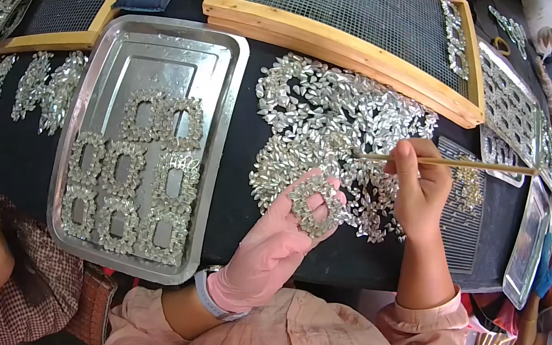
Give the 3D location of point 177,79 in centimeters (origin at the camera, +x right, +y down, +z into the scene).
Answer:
(-11.5, -10.9, 27.9)

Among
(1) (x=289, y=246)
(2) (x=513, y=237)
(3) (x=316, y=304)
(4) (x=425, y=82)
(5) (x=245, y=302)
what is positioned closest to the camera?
(1) (x=289, y=246)

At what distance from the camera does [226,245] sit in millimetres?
278

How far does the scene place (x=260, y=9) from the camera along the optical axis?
260mm

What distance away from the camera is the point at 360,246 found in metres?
0.306

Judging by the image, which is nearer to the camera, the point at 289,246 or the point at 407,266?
the point at 289,246

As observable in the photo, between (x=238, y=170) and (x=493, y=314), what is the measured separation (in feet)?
3.018

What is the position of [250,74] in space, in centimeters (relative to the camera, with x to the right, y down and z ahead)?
(-3.1, -11.6, 29.6)

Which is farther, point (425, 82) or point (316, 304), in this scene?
point (316, 304)

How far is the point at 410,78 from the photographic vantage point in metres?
0.301

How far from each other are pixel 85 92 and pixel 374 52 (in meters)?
0.358

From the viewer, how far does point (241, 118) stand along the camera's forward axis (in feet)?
0.956

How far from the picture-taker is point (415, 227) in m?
0.229

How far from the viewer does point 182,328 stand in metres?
0.253

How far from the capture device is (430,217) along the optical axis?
22.2cm

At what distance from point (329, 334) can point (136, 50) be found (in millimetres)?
418

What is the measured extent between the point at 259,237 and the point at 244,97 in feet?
0.519

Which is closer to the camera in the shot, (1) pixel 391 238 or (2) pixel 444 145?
(1) pixel 391 238

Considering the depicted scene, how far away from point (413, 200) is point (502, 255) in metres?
0.389

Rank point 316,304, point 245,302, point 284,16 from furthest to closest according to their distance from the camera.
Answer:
point 316,304 > point 284,16 > point 245,302

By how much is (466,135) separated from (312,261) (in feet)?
1.098

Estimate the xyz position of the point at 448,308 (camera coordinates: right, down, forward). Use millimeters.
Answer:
(224, 172, 252)

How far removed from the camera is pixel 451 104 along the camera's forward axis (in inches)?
12.31
